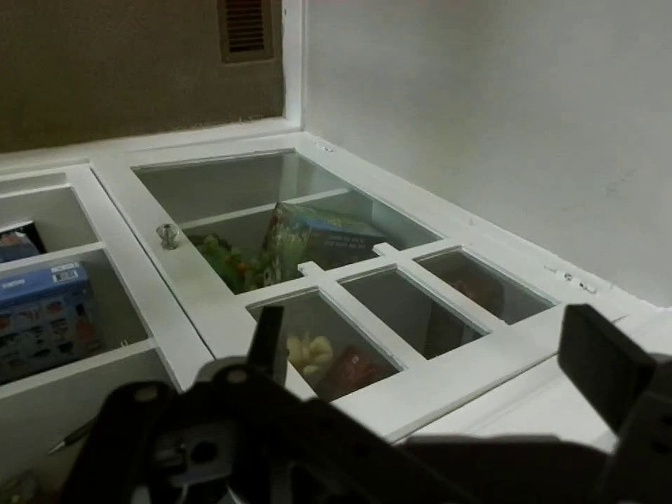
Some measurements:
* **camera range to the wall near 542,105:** 768 mm.
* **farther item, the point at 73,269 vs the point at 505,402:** The point at 73,269.
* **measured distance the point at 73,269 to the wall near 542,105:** 752 mm.
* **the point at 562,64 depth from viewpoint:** 727 mm.
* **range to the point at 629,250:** 715 mm.
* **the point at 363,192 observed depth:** 1057 mm.
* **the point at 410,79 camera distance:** 991 mm.
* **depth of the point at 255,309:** 649 mm.
